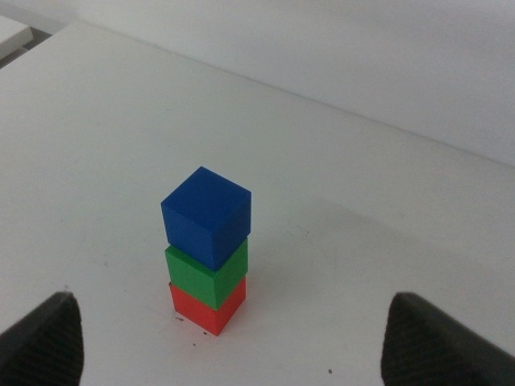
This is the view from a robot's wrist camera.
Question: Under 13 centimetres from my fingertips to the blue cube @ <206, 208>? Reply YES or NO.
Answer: NO

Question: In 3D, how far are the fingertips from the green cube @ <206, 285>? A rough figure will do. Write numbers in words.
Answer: Twenty-nine centimetres

